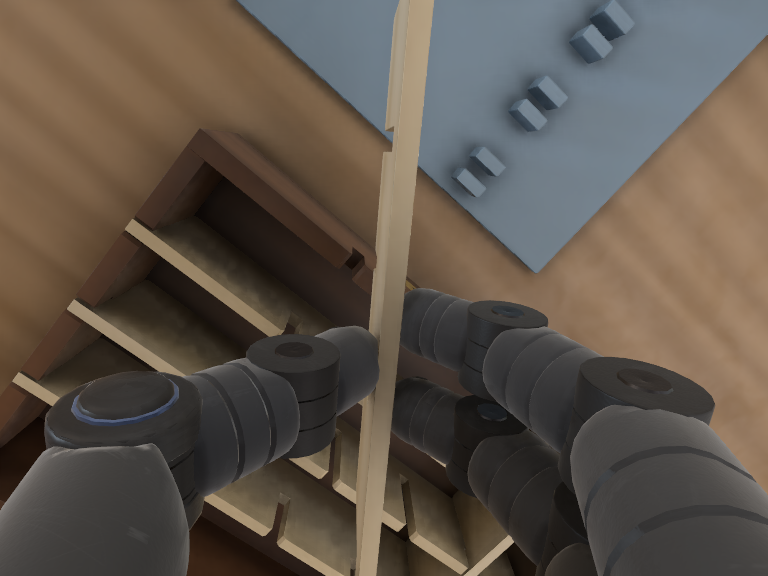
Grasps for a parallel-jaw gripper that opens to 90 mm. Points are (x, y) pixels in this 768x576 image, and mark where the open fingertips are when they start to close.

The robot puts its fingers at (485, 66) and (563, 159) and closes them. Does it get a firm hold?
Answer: Yes

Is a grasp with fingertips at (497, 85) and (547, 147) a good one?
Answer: Yes

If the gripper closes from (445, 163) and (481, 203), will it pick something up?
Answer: Yes

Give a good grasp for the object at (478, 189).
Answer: [[439, 149], [491, 213]]

